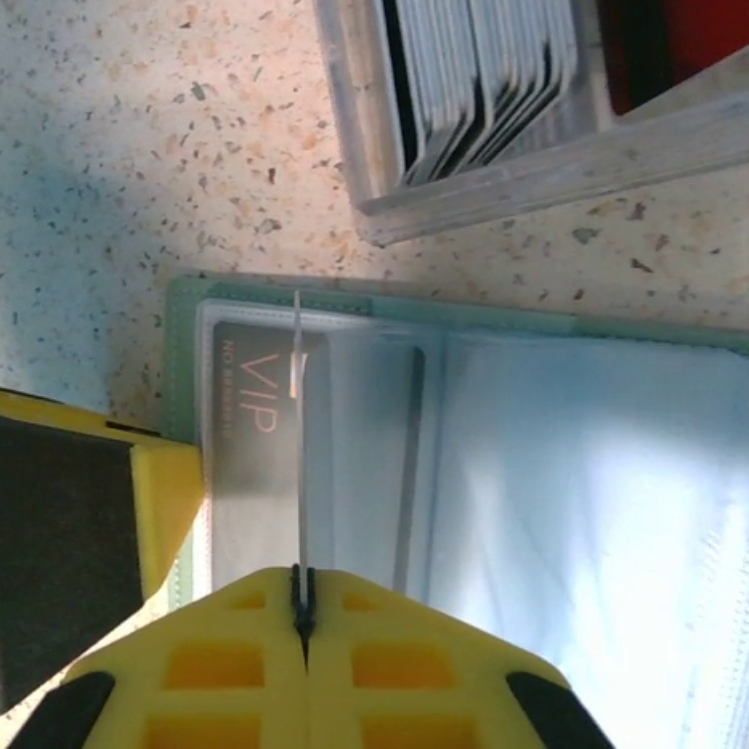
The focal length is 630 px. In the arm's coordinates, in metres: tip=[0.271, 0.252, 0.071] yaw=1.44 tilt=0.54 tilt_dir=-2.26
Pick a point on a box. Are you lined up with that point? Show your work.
Box: at (489, 76)
Where the gripper would land: (420, 480)
Gap right in the picture ≈ 0.022 m
Gap up in the picture ≈ 0.071 m
Picture right, in the arm's axes = (cos(yaw), sin(yaw)) = (cos(1.44), sin(1.44)) = (0.130, 0.991)
Picture up, in the arm's axes = (-sin(yaw), cos(yaw)) = (-0.991, 0.130)
Move = gap right * picture right + gap up * picture up = 0.022 * (0.130, 0.991) + 0.071 * (-0.991, 0.130) = (-0.068, 0.031) m
Goal = tip + move = (0.271, 0.252) + (-0.068, 0.031) = (0.203, 0.283) m
Distance to move = sqrt((-0.068)^2 + 0.031^2) = 0.075 m
Lined up (within 0.02 m)? 0.075 >= 0.02, so no
